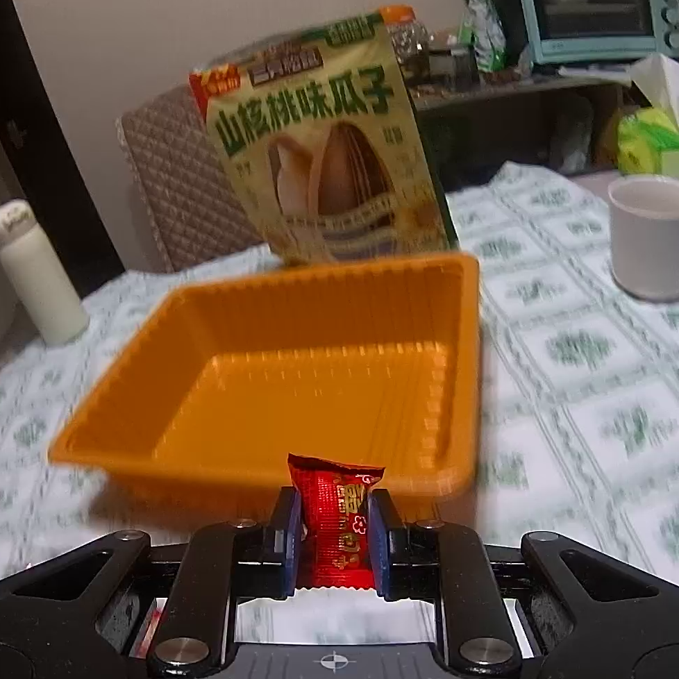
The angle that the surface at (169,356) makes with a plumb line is 15 degrees.
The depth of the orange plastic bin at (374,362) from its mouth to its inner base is 6.6 cm.
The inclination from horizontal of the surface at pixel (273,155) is 87 degrees.
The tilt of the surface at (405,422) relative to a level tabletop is 1 degree.
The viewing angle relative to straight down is 56 degrees.
